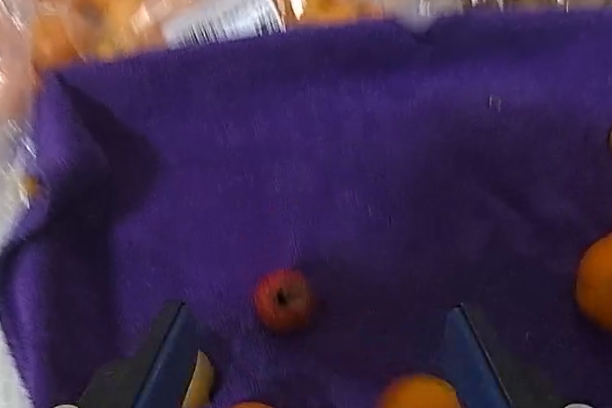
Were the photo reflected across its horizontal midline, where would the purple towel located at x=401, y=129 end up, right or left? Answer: Right.
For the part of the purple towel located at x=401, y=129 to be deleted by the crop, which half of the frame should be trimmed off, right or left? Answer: Right.
